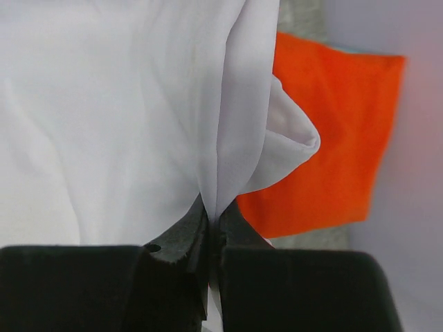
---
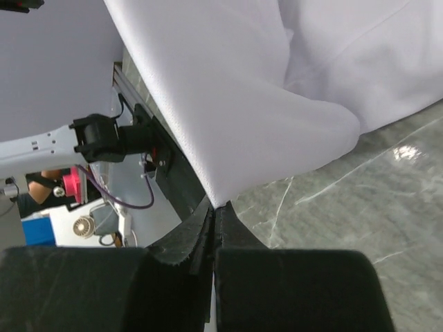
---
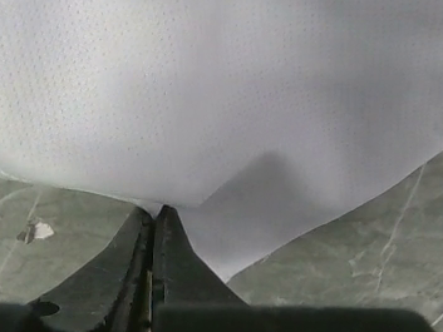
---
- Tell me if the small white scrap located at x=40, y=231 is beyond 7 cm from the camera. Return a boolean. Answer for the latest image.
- true
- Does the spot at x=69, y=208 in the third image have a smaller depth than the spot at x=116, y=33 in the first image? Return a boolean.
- true
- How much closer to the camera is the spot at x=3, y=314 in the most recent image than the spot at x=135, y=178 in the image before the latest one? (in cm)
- 71.1 cm
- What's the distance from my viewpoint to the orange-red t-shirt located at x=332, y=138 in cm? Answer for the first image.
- 28.9 cm
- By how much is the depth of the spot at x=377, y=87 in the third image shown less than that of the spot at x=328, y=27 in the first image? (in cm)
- 21.1 cm
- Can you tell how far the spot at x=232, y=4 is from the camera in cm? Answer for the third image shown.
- 12.0 cm
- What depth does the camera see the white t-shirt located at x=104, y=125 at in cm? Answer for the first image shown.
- 22.0 cm
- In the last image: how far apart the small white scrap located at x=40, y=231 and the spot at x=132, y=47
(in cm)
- 7.1 cm
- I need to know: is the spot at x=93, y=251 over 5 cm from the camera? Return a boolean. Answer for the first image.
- false
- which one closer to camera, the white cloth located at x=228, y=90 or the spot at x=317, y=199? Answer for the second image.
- the white cloth located at x=228, y=90
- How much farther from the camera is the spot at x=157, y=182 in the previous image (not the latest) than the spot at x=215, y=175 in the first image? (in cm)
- 48.1 cm
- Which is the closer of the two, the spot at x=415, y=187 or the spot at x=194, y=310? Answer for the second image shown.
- the spot at x=194, y=310
